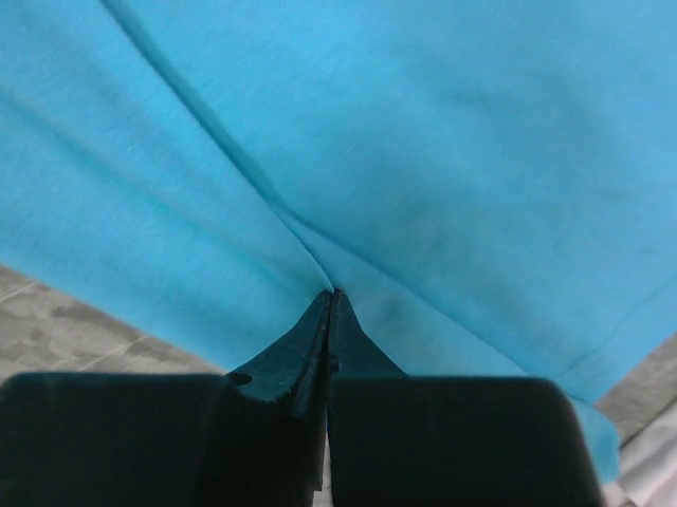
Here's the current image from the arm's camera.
I need to know which of the spot at (451, 225) and the spot at (309, 484) is farther from the camera.
Answer: The spot at (451, 225) is the more distant one.
I need to know which of the spot at (14, 303) and the spot at (527, 361) is farther from the camera.
Answer: The spot at (527, 361) is the more distant one.
I need to know which of the spot at (20, 193) and the spot at (162, 316) is farther from the camera.
Answer: The spot at (162, 316) is the more distant one.
I'd like the distance from the camera to the spot at (235, 110).
Answer: Around 12.8 cm.
Estimate the real-world distance between the spot at (162, 316) and the spot at (309, 484).
Answer: Estimated: 9.7 cm.
